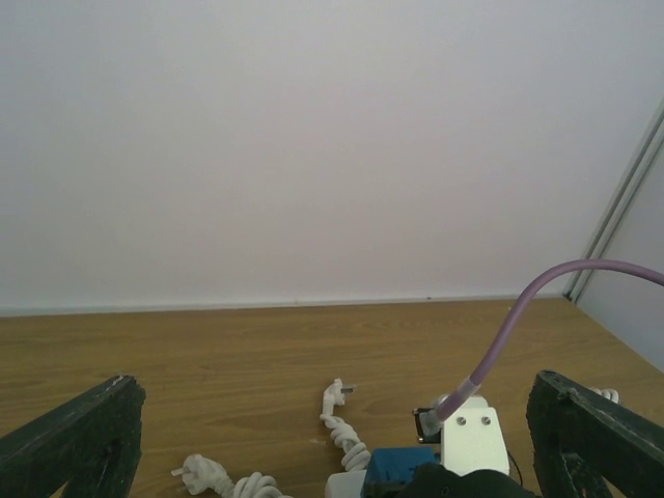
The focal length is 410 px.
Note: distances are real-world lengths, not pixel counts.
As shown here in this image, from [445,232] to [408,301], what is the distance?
0.150m

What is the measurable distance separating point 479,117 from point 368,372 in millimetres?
437

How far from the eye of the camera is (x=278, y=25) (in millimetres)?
509

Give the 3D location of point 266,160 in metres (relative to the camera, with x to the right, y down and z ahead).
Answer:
(-0.094, -0.135, 0.591)

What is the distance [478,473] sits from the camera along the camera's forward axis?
7.11 inches

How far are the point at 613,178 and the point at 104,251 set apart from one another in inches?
36.50

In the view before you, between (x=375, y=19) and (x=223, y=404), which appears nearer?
(x=223, y=404)

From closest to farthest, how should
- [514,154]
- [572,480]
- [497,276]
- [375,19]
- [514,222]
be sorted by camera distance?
[572,480] → [375,19] → [514,154] → [514,222] → [497,276]

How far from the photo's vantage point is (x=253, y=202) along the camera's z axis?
618 mm

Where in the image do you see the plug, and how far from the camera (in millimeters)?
(338,398), 503 millimeters

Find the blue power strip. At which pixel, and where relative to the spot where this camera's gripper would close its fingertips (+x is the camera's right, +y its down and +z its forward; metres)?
(399,469), offset (0.059, 0.151, 0.252)

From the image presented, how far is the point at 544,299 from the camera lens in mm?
858

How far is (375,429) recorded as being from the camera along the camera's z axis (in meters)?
0.497

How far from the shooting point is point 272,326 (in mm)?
635

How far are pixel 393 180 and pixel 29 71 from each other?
50.1 cm

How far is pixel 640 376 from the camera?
0.677m

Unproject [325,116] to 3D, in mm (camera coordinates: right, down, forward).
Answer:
(-8, -196, 583)

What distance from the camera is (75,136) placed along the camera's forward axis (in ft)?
1.667

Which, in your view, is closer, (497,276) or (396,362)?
(396,362)
